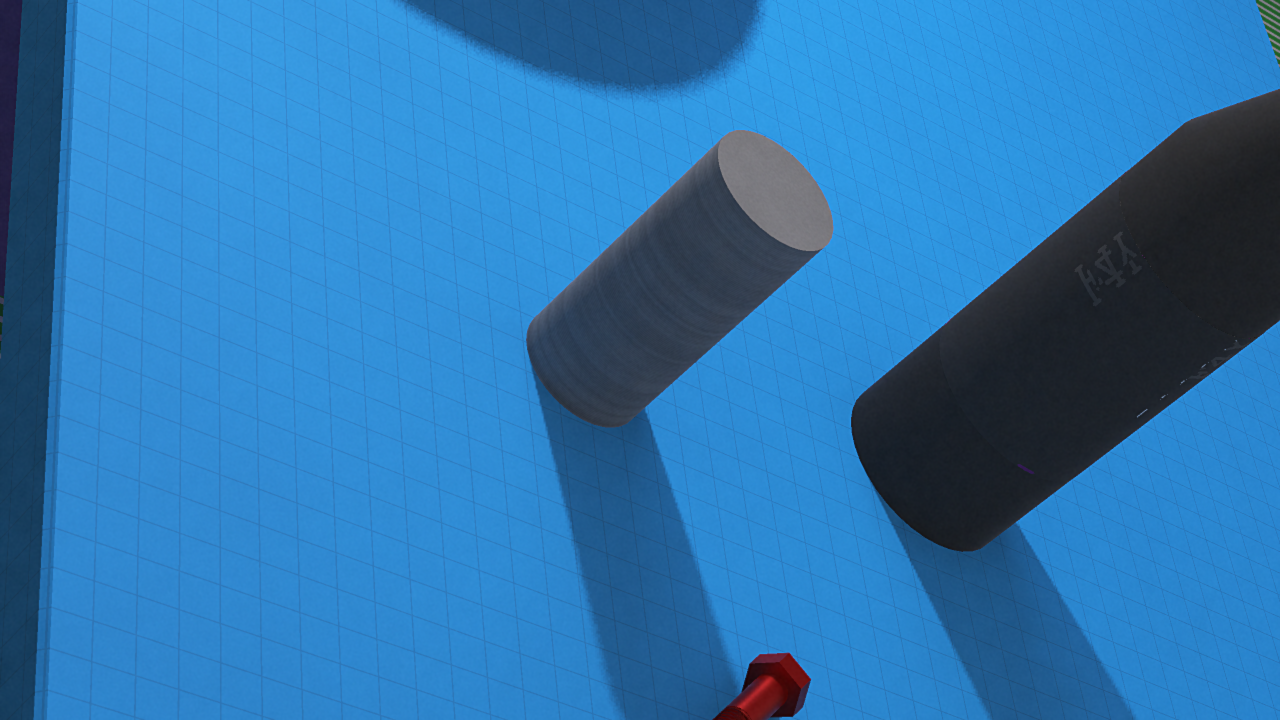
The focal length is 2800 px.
viewer distance to the spot at (971, 283) = 37.3 inches
the spot at (793, 697) z distance from camera = 28.9 inches
the spot at (429, 372) distance from lens = 28.9 inches
the cylinder @ (679, 279) camera distance = 28.8 inches
the spot at (1099, 365) depth (from camera) = 31.1 inches
the spot at (1067, 259) depth estimate = 31.3 inches
the spot at (747, 242) distance from viewpoint = 28.3 inches
the spot at (247, 95) depth = 29.7 inches
